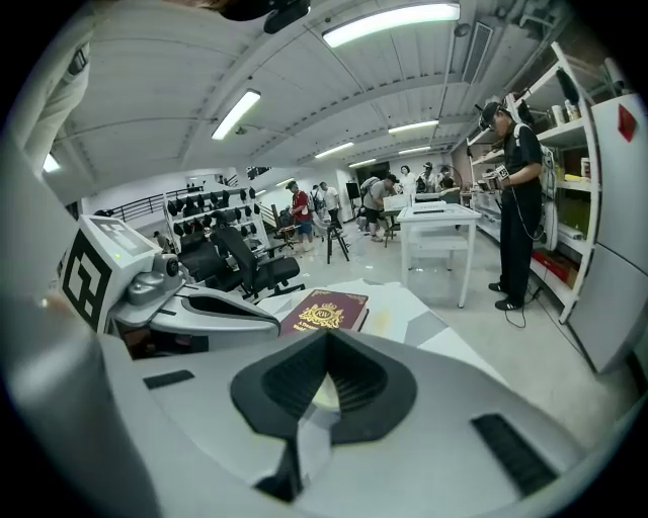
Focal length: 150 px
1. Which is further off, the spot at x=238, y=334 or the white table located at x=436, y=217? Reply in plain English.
The more distant is the white table located at x=436, y=217.
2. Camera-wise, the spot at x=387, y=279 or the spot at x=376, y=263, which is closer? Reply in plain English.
Looks like the spot at x=387, y=279.
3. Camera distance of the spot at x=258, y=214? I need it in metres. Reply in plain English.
That's 3.63 metres.
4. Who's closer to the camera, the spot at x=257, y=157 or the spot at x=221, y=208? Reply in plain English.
I'd say the spot at x=221, y=208.
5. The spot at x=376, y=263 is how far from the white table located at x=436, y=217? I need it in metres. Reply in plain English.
About 1.38 metres.
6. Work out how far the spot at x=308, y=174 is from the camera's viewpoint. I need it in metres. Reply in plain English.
About 5.11 metres.
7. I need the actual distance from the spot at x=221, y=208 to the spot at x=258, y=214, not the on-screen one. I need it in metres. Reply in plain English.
About 0.97 metres.
